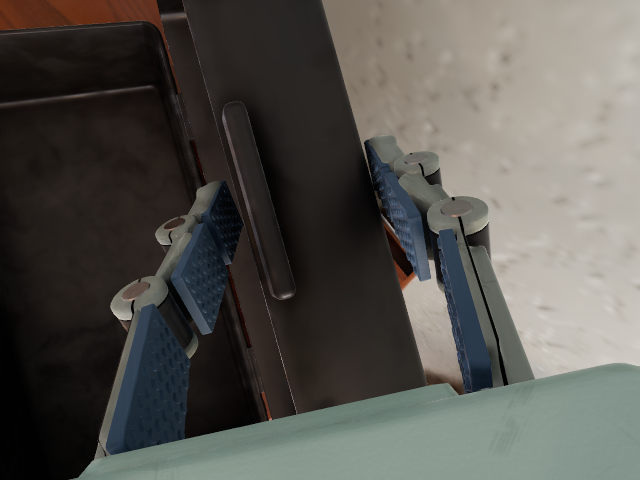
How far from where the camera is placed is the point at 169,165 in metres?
0.456

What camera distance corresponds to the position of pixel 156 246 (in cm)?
44.5

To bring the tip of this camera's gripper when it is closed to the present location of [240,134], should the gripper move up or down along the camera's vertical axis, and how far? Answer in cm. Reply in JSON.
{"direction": "up", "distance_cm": 2.0}

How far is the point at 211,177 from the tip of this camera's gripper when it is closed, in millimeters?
198

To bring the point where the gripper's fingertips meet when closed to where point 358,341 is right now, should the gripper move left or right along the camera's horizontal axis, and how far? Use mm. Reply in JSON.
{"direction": "right", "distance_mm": 22}

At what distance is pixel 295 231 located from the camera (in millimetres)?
152

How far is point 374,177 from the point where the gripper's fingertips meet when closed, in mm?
33

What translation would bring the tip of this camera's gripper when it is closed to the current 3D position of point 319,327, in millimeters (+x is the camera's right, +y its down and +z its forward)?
(7, 48, -17)

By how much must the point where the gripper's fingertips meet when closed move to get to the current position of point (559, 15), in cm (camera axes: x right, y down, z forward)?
(15.3, -12.1, 7.8)

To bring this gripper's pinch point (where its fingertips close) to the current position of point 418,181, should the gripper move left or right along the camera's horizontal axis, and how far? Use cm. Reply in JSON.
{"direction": "right", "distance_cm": 4.0}

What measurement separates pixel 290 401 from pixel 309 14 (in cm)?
29.6

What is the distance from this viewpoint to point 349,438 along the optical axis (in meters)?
0.044

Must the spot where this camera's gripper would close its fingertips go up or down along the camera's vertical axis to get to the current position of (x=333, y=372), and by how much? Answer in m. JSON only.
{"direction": "down", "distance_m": 0.064}

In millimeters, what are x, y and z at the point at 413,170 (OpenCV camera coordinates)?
(32, -24, 138)

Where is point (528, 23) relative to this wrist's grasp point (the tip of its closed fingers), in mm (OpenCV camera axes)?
(142, -125, 95)

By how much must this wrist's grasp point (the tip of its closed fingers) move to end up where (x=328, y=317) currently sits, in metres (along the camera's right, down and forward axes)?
(0.011, 0.044, -0.016)

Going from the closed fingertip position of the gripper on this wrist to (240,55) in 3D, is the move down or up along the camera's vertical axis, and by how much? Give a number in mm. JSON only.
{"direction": "up", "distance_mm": 53}

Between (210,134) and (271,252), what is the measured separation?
242mm

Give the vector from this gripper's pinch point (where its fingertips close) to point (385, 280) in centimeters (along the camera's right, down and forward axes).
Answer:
(3.3, 3.1, -0.9)
